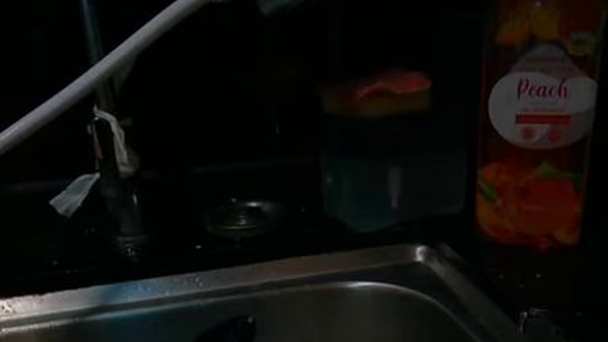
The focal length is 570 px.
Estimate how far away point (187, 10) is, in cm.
36.0
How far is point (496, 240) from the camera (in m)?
0.48
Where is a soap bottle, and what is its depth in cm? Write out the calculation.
Position in the image: (544, 38)
Endpoints: (483, 77), (596, 90)
Size in the image = √((596 − 483)² + (90 − 77)²) = 114 px
Real size ≈ 8.3 cm
Depth = focal length × real size ÷ size in the image = 570 × 8.3 ÷ 114 = 41.5 cm
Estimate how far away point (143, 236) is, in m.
0.52
